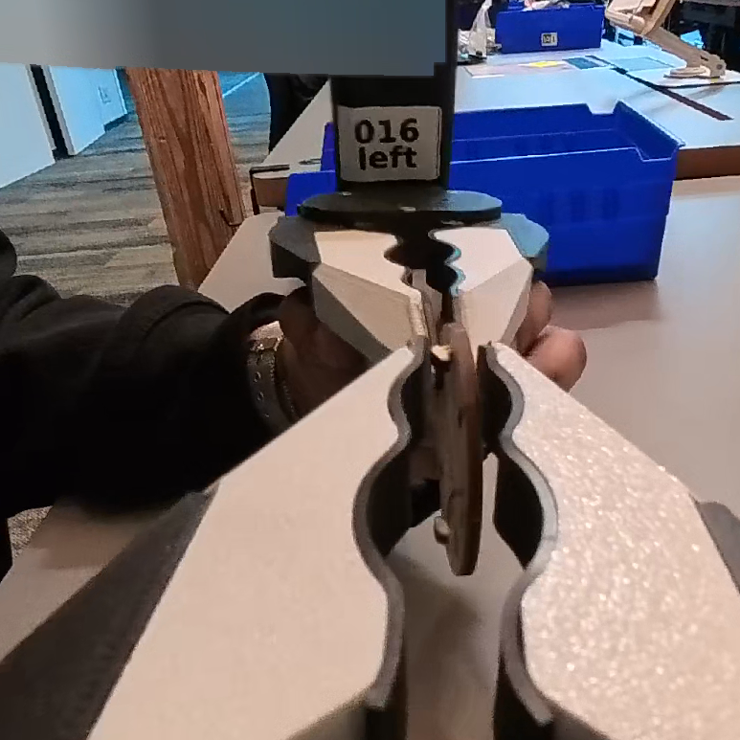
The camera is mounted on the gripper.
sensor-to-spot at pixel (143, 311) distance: 38.2 centimetres
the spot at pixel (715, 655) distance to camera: 6.9 centimetres
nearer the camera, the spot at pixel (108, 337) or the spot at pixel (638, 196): the spot at pixel (108, 337)
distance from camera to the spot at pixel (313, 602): 8.0 centimetres
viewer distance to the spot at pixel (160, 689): 7.2 centimetres
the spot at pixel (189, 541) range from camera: 9.0 centimetres
